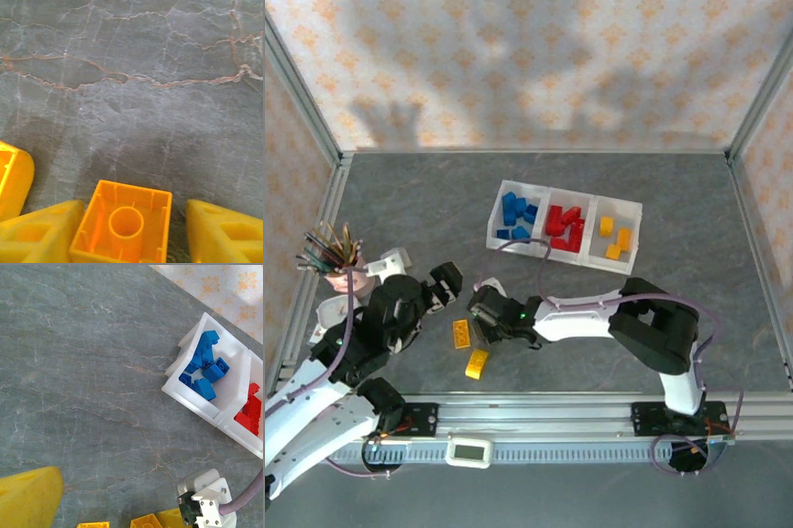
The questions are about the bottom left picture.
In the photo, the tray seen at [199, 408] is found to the right of the gripper.
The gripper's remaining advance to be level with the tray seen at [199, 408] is 9.8 inches.
